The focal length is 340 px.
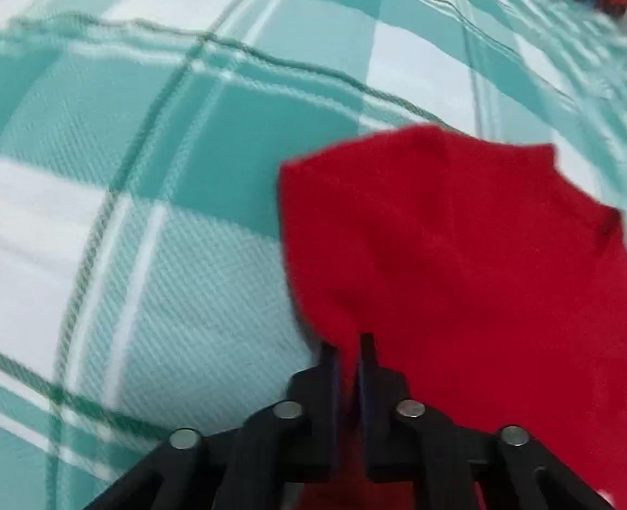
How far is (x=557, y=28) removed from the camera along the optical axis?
43.6 centimetres

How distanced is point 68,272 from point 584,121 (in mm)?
462

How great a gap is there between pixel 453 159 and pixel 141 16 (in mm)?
191

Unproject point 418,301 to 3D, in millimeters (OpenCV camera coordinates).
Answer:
(39, 18, 122)

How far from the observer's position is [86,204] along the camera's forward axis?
4.06 inches

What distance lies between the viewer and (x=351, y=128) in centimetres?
14.6

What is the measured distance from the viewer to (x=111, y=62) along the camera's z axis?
12.2cm

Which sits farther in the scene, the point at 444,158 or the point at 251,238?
the point at 444,158

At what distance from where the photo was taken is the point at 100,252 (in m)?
0.100

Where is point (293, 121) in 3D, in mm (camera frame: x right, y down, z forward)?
(-10, -58, 138)

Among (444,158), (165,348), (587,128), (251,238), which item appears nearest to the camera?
(165,348)

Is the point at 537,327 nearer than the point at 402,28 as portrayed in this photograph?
Yes

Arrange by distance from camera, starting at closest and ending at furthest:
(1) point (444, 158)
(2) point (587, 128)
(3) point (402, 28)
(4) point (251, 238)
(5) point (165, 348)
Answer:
(5) point (165, 348), (4) point (251, 238), (1) point (444, 158), (3) point (402, 28), (2) point (587, 128)

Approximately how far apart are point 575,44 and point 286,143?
0.749 metres

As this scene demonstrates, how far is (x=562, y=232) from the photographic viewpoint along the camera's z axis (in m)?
0.172

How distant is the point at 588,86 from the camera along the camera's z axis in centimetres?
35.5

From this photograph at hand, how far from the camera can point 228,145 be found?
4.97 inches

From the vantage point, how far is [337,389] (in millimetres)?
89

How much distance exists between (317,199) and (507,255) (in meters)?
0.098

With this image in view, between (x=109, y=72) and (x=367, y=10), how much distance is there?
6.75 inches

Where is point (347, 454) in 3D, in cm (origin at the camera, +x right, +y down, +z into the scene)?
(1.0, 6.7, 9.9)

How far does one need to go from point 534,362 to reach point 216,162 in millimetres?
167
